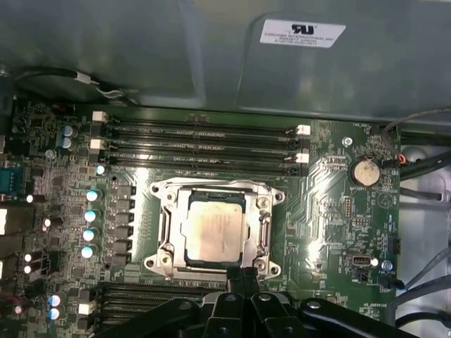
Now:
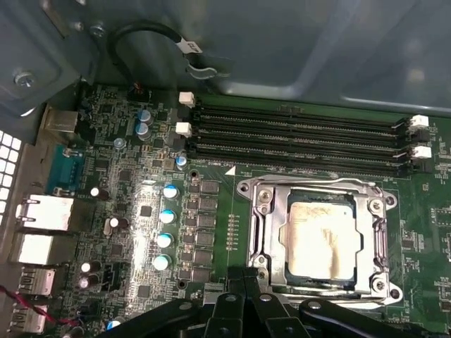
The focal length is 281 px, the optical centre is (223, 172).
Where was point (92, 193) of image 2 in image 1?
[28, 200]
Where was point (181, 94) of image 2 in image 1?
[93, 113]
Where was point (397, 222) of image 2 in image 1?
[284, 214]
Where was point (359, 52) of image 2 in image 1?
[228, 83]
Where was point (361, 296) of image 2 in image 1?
hidden
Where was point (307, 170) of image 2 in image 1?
[209, 172]
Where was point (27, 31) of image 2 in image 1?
out of view
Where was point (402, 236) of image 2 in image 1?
[286, 226]
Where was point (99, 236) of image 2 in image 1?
[39, 231]
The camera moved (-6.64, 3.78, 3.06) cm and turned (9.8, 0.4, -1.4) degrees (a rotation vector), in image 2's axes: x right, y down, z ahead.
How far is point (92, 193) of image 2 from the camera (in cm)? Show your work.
Same point in image 1: (28, 200)
Lens distortion: small
Without the rotation = (28, 200) rotated by (-9.8, -0.4, 1.4) degrees = (18, 245)
Parallax in x = 18 - 92 = -74 px
Pixels from centre = 18 - 223 = -205 px
Depth = (focal length * move right - pixels from centre * move ahead) / parallax = (281 * (-6.64) - (-205) * 3.06) / (-74) = (-1865.84 - (-627.3)) / (-74) = -1238.54 / (-74) = 16.7 cm
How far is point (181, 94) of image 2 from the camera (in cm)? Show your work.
Same point in image 1: (93, 113)
Lens distortion: small
Without the rotation = (93, 113) rotated by (-9.8, -0.4, 1.4) degrees = (94, 159)
Parallax in x = 94 - 181 = -87 px
Pixels from centre = 94 - 223 = -129 px
Depth = (focal length * move right - pixels from centre * move ahead) / parallax = (281 * (-6.64) - (-129) * 3.06) / (-87) = (-1865.84 - (-394.74)) / (-87) = -1471.1 / (-87) = 16.9 cm
